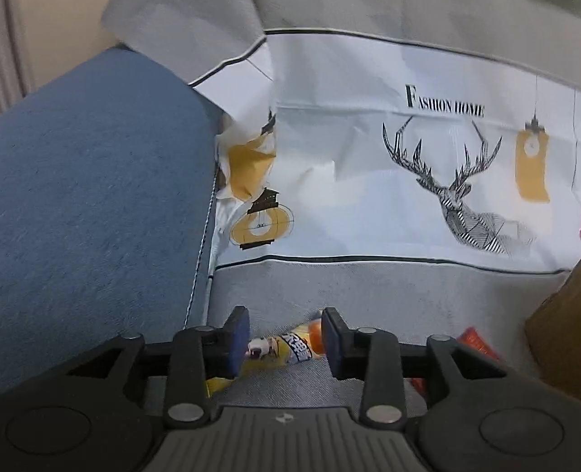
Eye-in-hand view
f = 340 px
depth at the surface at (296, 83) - 345 mm
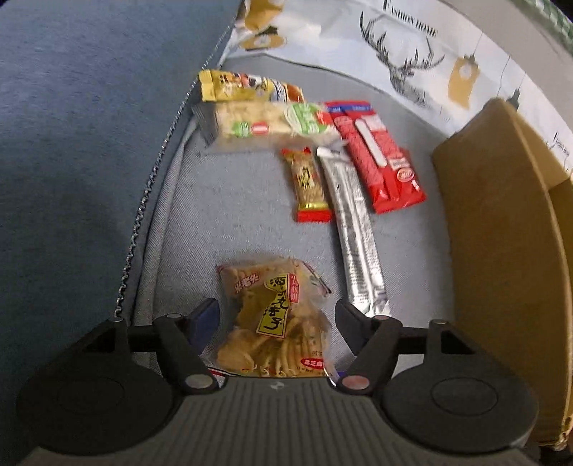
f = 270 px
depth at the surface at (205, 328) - 110 mm
